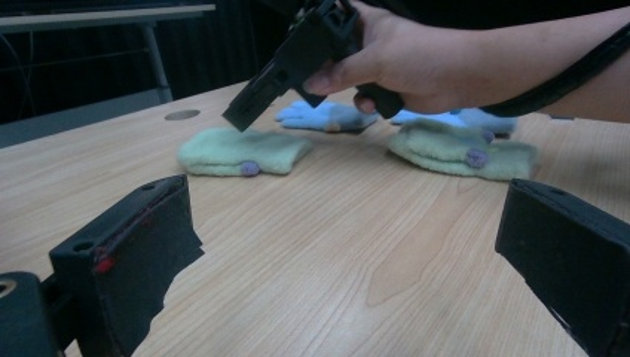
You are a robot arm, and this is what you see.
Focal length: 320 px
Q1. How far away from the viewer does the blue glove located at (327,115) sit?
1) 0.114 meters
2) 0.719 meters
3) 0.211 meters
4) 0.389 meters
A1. 4

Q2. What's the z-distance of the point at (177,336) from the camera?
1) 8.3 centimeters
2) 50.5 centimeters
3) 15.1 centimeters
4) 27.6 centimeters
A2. 3

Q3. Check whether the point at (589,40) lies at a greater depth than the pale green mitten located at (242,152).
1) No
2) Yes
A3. 1

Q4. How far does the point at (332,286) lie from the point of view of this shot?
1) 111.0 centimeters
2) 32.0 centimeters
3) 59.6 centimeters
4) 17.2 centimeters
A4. 4

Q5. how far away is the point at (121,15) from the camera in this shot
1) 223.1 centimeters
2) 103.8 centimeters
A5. 2

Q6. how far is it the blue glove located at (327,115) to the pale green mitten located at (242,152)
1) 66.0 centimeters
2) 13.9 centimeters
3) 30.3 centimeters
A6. 2

